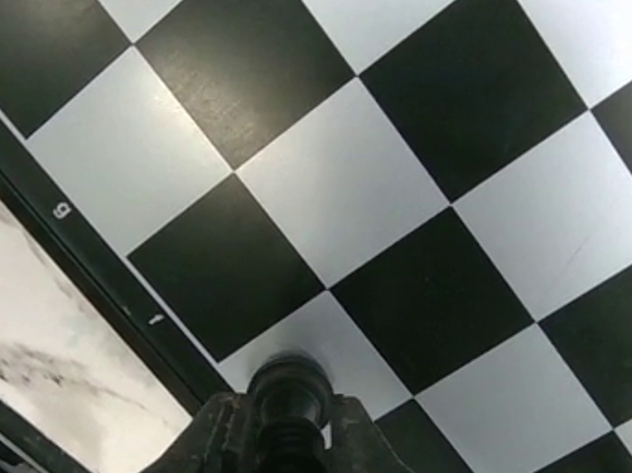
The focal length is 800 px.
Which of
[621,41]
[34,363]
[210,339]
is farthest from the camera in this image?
[34,363]

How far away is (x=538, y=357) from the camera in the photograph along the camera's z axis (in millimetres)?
169

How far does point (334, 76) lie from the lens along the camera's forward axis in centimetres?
15.8

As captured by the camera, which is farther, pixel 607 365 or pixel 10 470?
pixel 10 470

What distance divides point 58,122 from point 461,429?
0.109m

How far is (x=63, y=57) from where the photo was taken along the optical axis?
0.163m

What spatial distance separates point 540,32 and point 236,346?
0.295 ft

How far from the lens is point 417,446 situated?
0.179 m

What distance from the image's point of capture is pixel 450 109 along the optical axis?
15.7cm

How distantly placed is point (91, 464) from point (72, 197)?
0.081 m

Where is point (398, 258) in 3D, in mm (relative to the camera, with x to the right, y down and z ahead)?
(17, 5, 167)

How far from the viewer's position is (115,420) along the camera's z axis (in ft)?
0.678

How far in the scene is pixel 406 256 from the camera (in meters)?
0.167

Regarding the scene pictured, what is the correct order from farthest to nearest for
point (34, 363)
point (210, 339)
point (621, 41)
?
point (34, 363) > point (210, 339) > point (621, 41)

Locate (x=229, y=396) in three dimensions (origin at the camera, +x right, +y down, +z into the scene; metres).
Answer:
(-0.015, 0.029, 0.140)

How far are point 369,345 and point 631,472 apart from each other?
0.216 feet

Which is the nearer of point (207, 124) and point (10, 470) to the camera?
point (207, 124)

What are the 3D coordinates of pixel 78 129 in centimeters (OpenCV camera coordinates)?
(-4.9, -2.2, 16.7)

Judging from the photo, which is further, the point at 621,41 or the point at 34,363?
the point at 34,363

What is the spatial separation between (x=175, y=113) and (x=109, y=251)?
0.112ft

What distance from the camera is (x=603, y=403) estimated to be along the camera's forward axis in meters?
0.171

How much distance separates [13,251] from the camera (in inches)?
7.71

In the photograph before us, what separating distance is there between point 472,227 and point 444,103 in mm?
25
